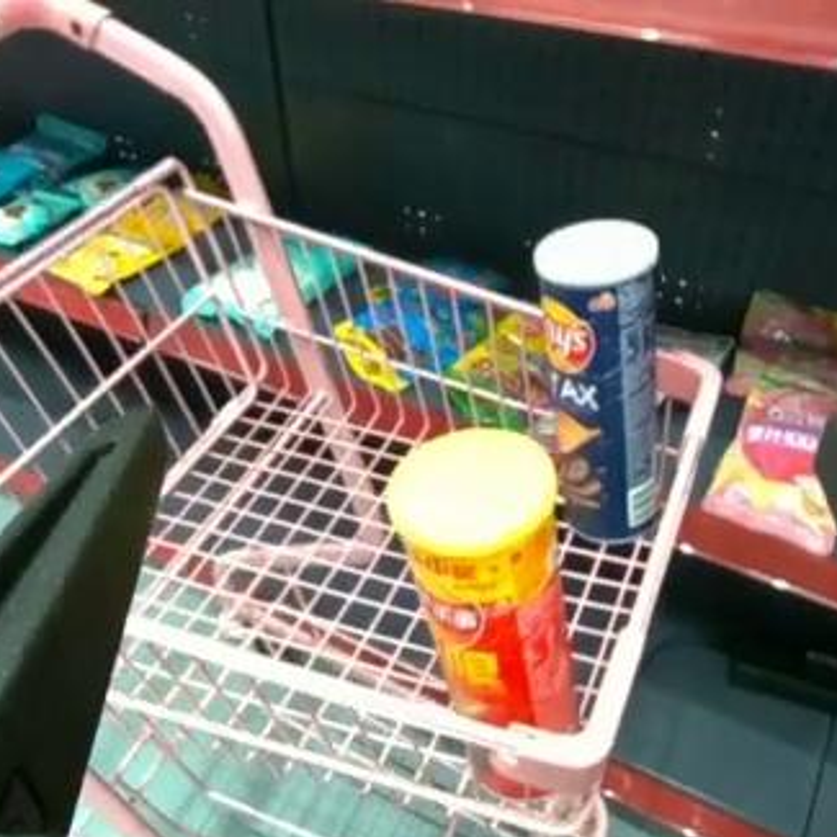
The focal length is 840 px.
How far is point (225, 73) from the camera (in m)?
1.045
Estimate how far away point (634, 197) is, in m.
0.899
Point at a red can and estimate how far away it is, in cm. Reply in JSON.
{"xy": [488, 606], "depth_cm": 34.6}
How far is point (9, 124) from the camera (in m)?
1.324
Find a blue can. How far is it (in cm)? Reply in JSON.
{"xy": [606, 374], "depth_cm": 49.3}
